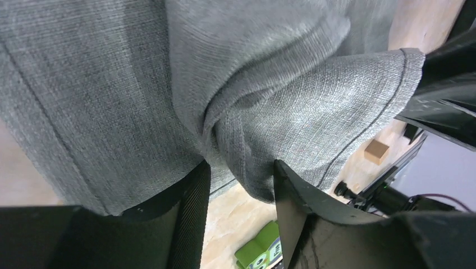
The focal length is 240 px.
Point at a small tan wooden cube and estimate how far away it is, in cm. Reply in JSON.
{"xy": [375, 152], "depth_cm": 36.3}
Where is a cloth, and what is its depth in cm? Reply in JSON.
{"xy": [152, 85], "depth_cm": 10.5}
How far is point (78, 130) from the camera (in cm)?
9.4
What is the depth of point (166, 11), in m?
0.095
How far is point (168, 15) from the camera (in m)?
0.095
